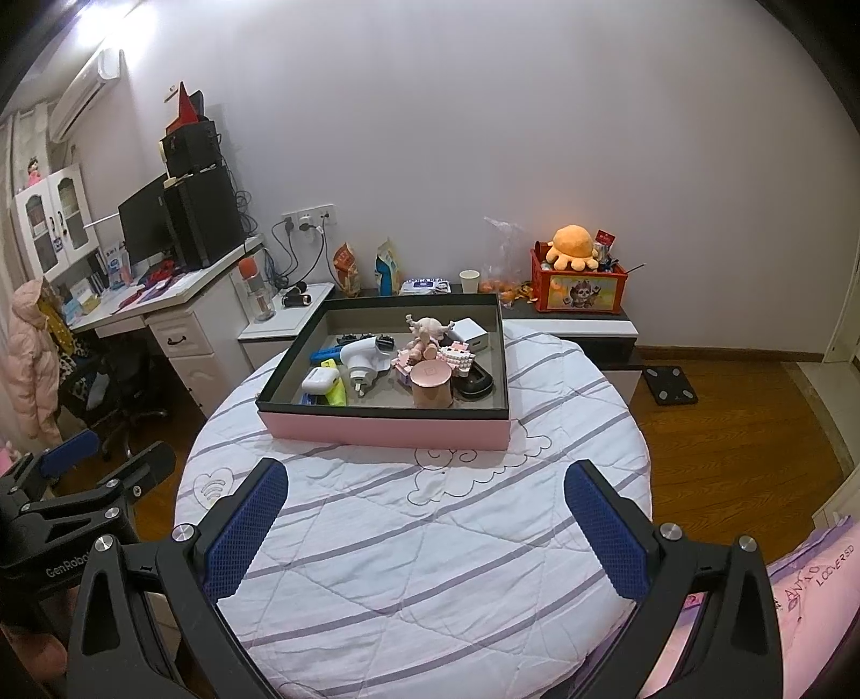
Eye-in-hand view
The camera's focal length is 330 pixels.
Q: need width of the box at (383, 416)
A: About 0.298 meters.
